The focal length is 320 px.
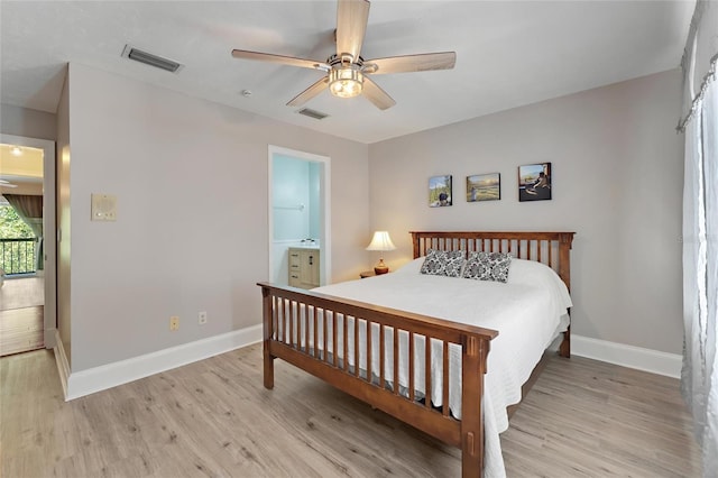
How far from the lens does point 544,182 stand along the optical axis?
322 centimetres

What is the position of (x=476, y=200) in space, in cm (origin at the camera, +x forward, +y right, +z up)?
(372, 136, 45)

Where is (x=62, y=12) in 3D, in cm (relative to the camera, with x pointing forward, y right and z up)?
(183, -170, 130)

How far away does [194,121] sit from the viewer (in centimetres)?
304

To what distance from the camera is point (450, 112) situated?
11.5 ft

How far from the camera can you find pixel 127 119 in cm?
263

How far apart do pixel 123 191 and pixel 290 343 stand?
6.08 feet

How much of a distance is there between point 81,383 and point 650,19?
456 cm

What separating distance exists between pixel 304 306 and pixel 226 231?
1503 mm

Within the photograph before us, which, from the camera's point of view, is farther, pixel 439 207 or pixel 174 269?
pixel 439 207

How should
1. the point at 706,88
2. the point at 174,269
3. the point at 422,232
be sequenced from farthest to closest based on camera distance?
the point at 422,232
the point at 174,269
the point at 706,88

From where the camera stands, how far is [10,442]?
72.6 inches

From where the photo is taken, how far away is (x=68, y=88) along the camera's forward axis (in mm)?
2373

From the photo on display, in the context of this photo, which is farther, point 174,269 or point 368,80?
point 174,269

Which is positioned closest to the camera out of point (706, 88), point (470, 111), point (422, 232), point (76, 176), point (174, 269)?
point (706, 88)

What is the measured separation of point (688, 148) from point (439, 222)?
2309 millimetres

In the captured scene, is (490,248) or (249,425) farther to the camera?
(490,248)

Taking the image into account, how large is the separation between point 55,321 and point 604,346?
5.50 m

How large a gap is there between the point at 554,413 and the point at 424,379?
3.88 feet

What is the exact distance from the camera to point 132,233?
8.75 ft

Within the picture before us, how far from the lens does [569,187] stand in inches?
122

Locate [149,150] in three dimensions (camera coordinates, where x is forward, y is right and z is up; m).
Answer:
(2.76, -1.81, 0.76)

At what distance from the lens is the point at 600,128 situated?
2.92m
